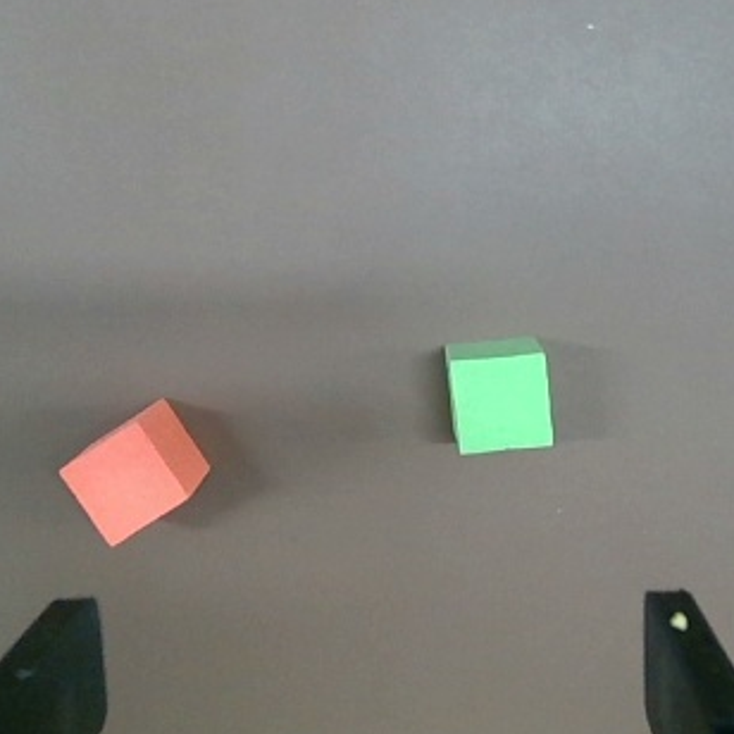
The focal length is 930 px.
- Would pushing the loose orange-red cube at (134, 470) to the left, as seen from the camera, move it toward the green cube at (499, 399)? Answer in JSON.
- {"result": "no"}
- Dragging the loose orange-red cube at (134, 470) to the right in the image: away from the centre or toward the centre? Answer in JSON.
- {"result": "toward the centre"}
